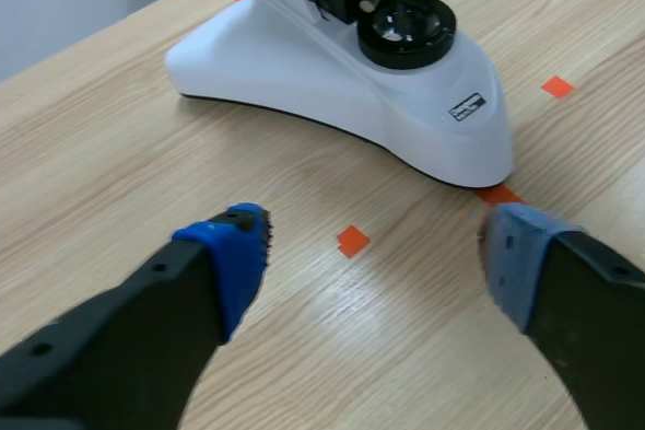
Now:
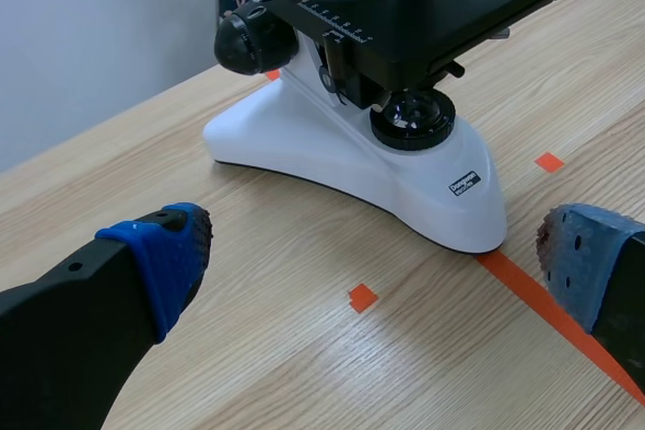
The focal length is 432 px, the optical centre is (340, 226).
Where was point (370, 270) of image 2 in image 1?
[360, 211]
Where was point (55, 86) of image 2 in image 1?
[6, 28]
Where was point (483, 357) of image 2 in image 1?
[488, 302]
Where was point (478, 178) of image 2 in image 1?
[482, 101]
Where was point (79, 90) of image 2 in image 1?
[35, 32]
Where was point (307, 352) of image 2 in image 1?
[292, 303]
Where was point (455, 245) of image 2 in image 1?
[455, 180]
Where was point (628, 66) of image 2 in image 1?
out of view
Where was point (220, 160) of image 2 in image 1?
[187, 93]
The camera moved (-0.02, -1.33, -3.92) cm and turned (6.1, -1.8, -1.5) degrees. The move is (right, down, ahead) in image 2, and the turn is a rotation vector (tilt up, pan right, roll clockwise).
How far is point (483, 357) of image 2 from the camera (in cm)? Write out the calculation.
Same point in image 1: (488, 302)
Lens distortion: small
Without the rotation = (488, 302) rotated by (-6.1, 1.8, 1.5) degrees = (505, 356)
Parallax in x = 505 - 483 = 22 px
Pixels from centre = 505 - 340 = 165 px
Depth = (focal length * move right - pixels from centre * move ahead) / parallax = (432 * (-0.02) - 165 * (-3.92)) / 22 = (-8.64 - (-646.8)) / 22 = 638.16 / 22 = 29.0 cm
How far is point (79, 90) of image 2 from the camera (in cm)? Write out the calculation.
Same point in image 1: (35, 32)
Lens distortion: small
Without the rotation = (35, 32) rotated by (-6.1, 1.8, 1.5) degrees = (71, 81)
Parallax in y = 81 - 90 = -9 px, too small to triangulate
Depth by eye ~ 124.6 cm
